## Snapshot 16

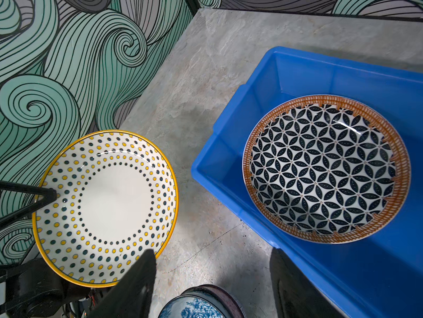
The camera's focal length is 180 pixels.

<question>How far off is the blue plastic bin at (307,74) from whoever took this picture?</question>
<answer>roughly 28.2 cm</answer>
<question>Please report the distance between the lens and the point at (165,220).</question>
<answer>roughly 27.3 cm</answer>
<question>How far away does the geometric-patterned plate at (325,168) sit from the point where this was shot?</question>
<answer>roughly 27.2 cm</answer>
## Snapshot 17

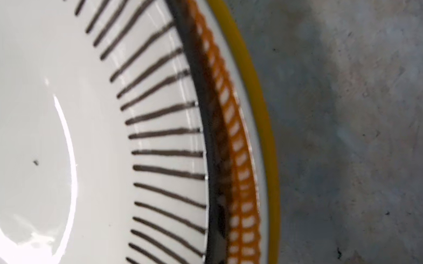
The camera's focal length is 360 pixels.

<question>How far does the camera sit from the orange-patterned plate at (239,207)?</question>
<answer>roughly 8.4 cm</answer>
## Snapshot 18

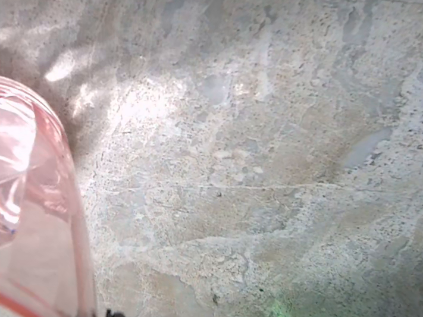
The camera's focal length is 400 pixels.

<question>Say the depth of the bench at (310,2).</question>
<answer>roughly 13.9 cm</answer>
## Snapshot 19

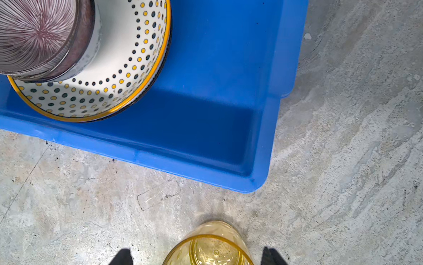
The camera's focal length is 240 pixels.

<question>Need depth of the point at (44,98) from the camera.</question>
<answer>roughly 26.2 cm</answer>
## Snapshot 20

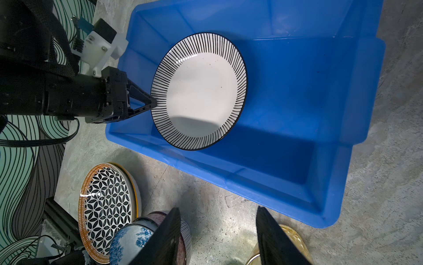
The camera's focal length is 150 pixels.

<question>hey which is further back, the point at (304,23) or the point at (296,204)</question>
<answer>the point at (304,23)</answer>
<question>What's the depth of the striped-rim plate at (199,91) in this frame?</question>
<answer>roughly 29.9 cm</answer>
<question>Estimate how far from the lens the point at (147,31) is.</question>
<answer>roughly 30.4 cm</answer>
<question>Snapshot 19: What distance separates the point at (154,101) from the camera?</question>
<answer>roughly 29.7 cm</answer>
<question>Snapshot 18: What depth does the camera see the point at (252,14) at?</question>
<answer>roughly 13.7 cm</answer>
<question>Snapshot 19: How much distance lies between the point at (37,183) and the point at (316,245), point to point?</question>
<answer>roughly 34.8 cm</answer>
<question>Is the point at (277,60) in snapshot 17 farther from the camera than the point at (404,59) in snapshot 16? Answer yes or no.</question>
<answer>no</answer>
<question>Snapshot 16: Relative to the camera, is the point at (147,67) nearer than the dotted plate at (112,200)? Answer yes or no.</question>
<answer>no</answer>
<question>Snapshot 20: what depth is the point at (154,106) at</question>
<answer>roughly 30.0 cm</answer>
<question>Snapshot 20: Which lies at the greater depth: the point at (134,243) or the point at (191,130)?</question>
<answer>the point at (191,130)</answer>
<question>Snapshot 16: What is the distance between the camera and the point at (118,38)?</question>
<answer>roughly 52.6 cm</answer>
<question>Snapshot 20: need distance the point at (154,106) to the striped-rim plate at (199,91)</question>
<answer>roughly 9.6 cm</answer>
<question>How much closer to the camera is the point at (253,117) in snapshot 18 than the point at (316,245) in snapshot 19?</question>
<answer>11.8 cm</answer>
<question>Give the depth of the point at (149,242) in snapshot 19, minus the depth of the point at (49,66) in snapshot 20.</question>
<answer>12.0 cm</answer>
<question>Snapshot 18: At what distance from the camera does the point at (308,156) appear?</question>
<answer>roughly 17.0 cm</answer>
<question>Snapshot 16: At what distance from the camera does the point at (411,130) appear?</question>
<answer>roughly 24.4 cm</answer>
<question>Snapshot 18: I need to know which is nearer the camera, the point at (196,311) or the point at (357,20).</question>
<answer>the point at (357,20)</answer>
